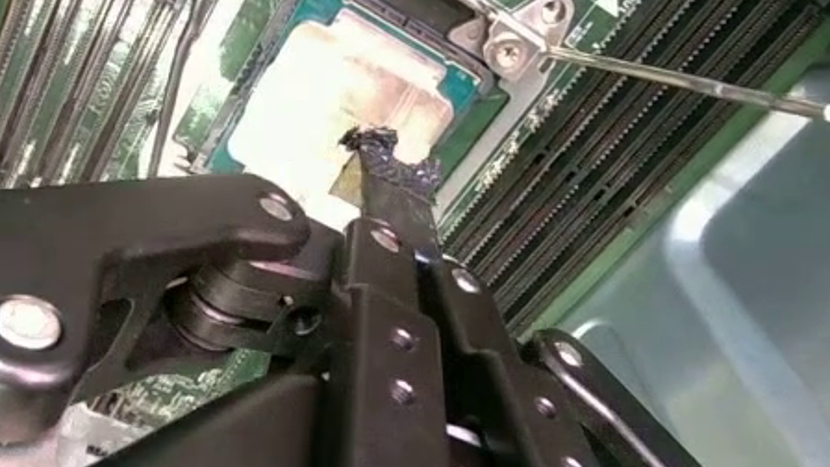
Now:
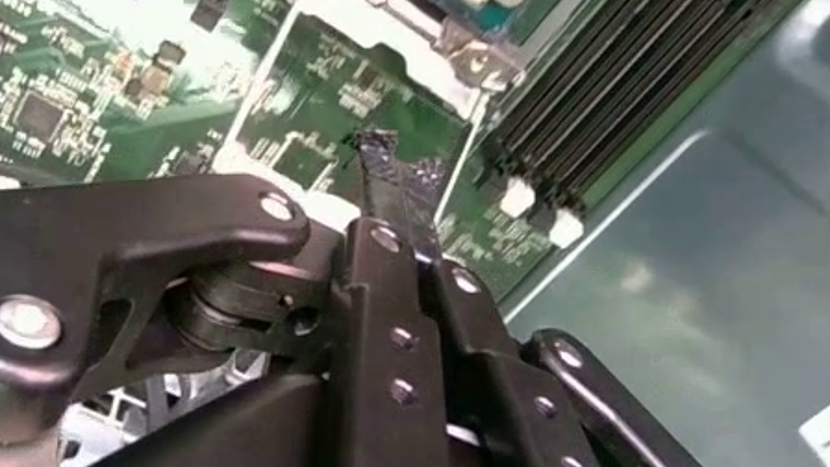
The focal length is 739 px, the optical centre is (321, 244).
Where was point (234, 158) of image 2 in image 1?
hidden
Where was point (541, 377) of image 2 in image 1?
on the gripper
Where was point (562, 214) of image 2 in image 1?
hidden
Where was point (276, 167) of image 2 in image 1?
hidden
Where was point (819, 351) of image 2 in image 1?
out of view
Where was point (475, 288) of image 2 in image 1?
on the gripper
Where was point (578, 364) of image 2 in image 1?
on the gripper
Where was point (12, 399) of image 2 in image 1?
on the gripper
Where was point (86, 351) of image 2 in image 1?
on the gripper
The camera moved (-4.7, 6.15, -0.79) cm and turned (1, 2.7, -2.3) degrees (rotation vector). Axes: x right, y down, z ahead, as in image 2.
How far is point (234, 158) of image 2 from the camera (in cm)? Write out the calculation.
Same point in image 1: hidden, so can't triangulate
Depth: about 22.7 cm
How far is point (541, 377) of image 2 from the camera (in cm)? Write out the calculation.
Same point in image 1: it moves with the camera, so can't triangulate
Depth: about 10.3 cm
